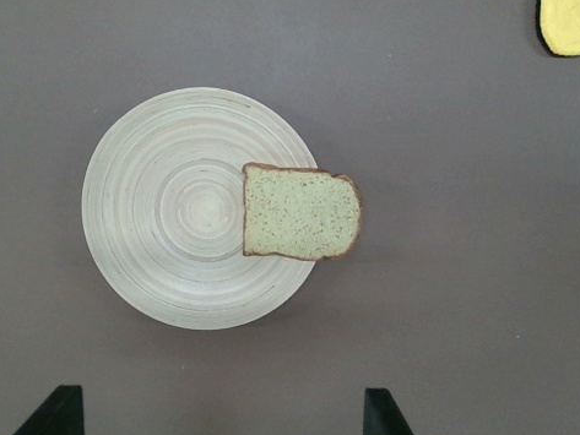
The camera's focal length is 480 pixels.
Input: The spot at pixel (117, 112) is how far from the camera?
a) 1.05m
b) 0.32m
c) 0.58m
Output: c) 0.58m
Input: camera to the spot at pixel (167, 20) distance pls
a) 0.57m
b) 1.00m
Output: a) 0.57m
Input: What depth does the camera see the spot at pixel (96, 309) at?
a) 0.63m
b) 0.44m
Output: a) 0.63m
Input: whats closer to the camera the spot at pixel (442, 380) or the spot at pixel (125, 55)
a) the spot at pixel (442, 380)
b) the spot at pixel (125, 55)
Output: b) the spot at pixel (125, 55)
